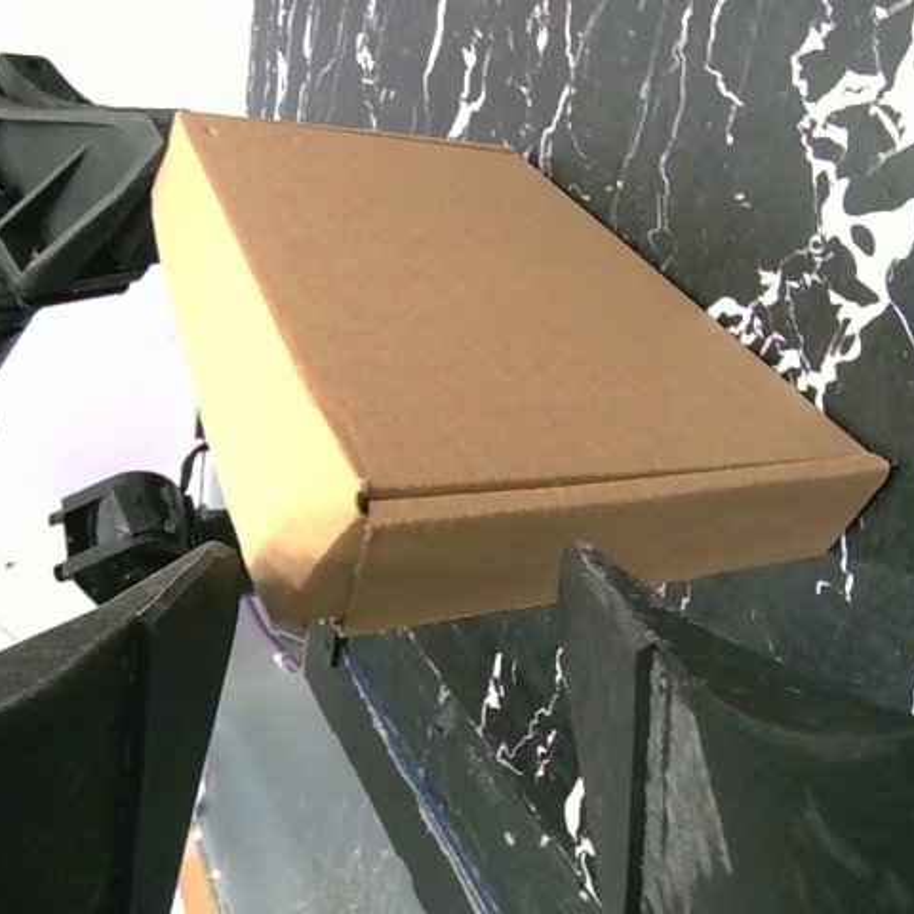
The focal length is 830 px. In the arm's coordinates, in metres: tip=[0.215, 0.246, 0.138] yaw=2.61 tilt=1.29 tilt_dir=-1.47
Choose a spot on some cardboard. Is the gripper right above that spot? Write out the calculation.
Cardboard: pixel (482, 400)
Spot straight below the gripper: (494, 557)
Offset right in the image ≈ -0.017 m
Offset up in the image ≈ 0.032 m
Image right, in the arm's axes = (cos(yaw), sin(yaw)) = (cos(2.61), sin(2.61)) = (-0.862, 0.507)
Image up, in the arm's axes = (-sin(yaw), cos(yaw)) = (-0.507, -0.862)
Move = offset right × image right + offset up × image up = -0.017 × (-0.862, 0.507) + 0.032 × (-0.507, -0.862) = (-0.002, -0.036) m
New position = tip + move = (0.215, 0.246) + (-0.002, -0.036) = (0.213, 0.210) m
Distance to move = √((-0.002)² + (-0.036)²) = 0.036 m
Lined up (within 0.02 m)? 0.036 ≥ 0.02, so no
